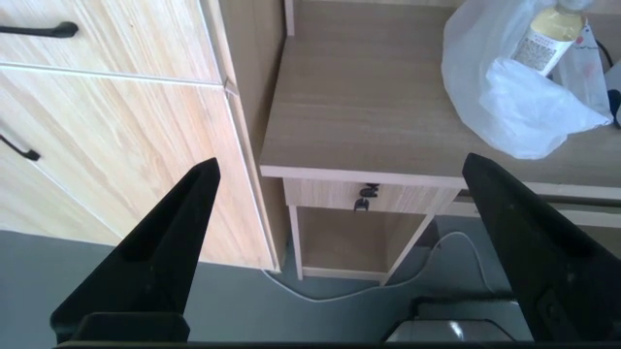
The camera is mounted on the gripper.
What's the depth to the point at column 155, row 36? 36.9 centimetres
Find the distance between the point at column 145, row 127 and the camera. 51.1 centimetres
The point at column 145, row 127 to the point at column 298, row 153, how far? 24.7 centimetres
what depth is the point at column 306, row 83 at 58.5 centimetres
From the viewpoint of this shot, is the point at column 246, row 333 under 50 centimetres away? nope
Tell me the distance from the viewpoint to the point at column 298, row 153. 49.7 centimetres
